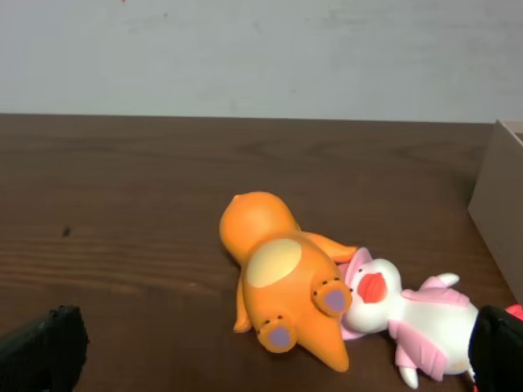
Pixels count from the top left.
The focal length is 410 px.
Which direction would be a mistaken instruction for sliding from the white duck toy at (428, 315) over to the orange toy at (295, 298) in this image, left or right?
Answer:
right
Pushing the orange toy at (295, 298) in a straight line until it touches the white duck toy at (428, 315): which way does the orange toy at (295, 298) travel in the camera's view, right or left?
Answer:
right
